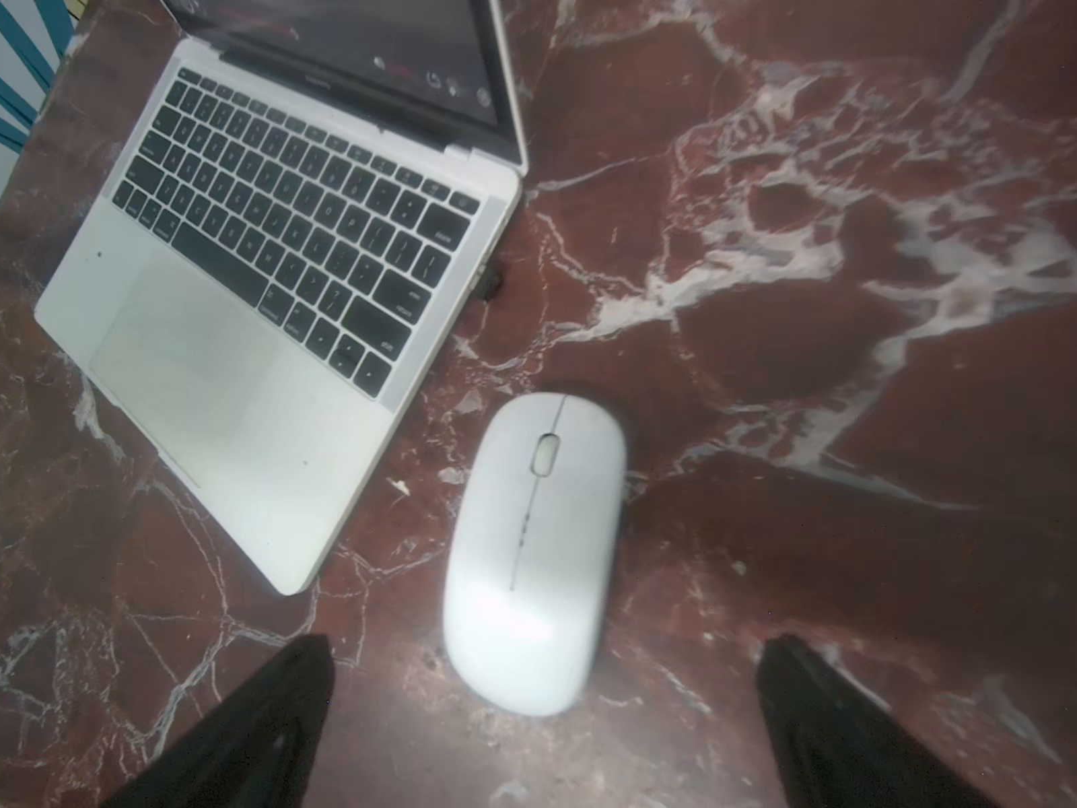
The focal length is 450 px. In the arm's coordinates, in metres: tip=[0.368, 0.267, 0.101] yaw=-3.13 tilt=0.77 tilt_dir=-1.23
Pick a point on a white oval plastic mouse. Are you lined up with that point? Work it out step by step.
White oval plastic mouse: at (537, 553)
Where the gripper would land if lowered straight down: (601, 606)
Offset right in the image ≈ -0.021 m
Offset up in the image ≈ 0.016 m
Image right, in the arm's axes = (cos(yaw), sin(yaw)) = (cos(-3.13), sin(-3.13)) = (-1.000, -0.012)
Image up, in the arm's axes = (-sin(yaw), cos(yaw)) = (0.012, -1.000)
Move = offset right × image right + offset up × image up = -0.021 × (-1.000, -0.012) + 0.016 × (0.012, -1.000) = (0.021, -0.016) m
New position = tip + move = (0.368, 0.267) + (0.021, -0.016) = (0.389, 0.251) m
Distance to move = √(0.021² + (-0.016)²) = 0.026 m
Lined up (within 0.02 m)? 0.026 ≥ 0.02, so no
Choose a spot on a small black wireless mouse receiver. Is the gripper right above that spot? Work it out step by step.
Small black wireless mouse receiver: at (491, 279)
Where the gripper would land if lowered straight down: (601, 606)
Offset right in the image ≈ -0.047 m
Offset up in the image ≈ 0.125 m
Image right, in the arm's axes = (cos(yaw), sin(yaw)) = (cos(-3.13), sin(-3.13)) = (-1.000, -0.012)
Image up, in the arm's axes = (-sin(yaw), cos(yaw)) = (0.012, -1.000)
Move = offset right × image right + offset up × image up = -0.047 × (-1.000, -0.012) + 0.125 × (0.012, -1.000) = (0.049, -0.124) m
New position = tip + move = (0.368, 0.267) + (0.049, -0.124) = (0.417, 0.143) m
Distance to move = √(0.049² + (-0.124)²) = 0.133 m
Lined up (within 0.02 m)? 0.133 ≥ 0.02, so no
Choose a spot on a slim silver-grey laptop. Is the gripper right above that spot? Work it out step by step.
Slim silver-grey laptop: at (206, 365)
Where the gripper would land if lowered straight down: (601, 606)
Offset right in the image ≈ -0.223 m
Offset up in the image ≈ 0.106 m
Image right, in the arm's axes = (cos(yaw), sin(yaw)) = (cos(-3.13), sin(-3.13)) = (-1.000, -0.012)
Image up, in the arm's axes = (-sin(yaw), cos(yaw)) = (0.012, -1.000)
Move = offset right × image right + offset up × image up = -0.223 × (-1.000, -0.012) + 0.106 × (0.012, -1.000) = (0.224, -0.103) m
New position = tip + move = (0.368, 0.267) + (0.224, -0.103) = (0.592, 0.164) m
Distance to move = √(0.224² + (-0.103)²) = 0.247 m
Lined up (within 0.02 m)? 0.247 ≥ 0.02, so no
